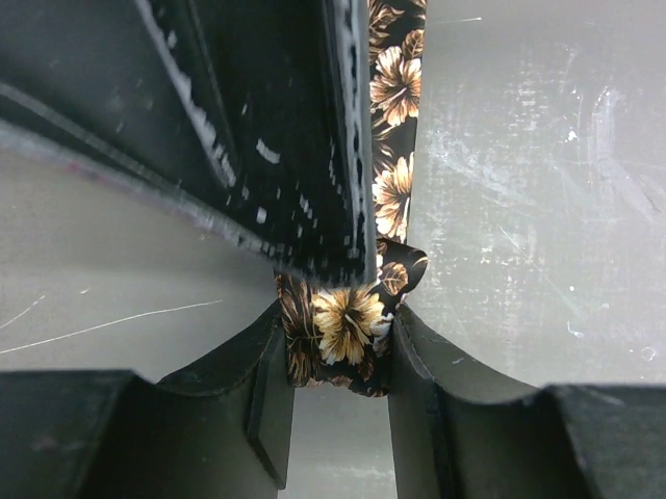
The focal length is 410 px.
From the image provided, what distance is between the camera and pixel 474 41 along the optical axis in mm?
142

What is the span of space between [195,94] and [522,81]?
12.4 centimetres

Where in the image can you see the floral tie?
(395, 94)

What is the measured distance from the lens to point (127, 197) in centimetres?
15.5

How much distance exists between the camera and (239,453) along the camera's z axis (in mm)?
66

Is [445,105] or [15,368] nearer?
[445,105]

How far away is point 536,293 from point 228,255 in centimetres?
11.5

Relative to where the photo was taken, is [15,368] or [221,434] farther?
[15,368]

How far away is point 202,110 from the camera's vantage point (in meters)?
0.06

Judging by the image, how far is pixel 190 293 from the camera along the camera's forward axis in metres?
0.16

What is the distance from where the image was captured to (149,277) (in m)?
0.16

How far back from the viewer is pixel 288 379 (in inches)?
4.68

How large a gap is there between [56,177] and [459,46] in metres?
0.16

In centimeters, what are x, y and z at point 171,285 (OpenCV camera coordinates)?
(-6.5, 1.4, 15.7)

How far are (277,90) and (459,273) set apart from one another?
0.11 m

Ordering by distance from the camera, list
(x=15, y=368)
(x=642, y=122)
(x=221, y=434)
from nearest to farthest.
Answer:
(x=221, y=434) < (x=642, y=122) < (x=15, y=368)

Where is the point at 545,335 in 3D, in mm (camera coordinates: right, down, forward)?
(76, 31, 149)

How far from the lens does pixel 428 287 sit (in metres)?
0.15
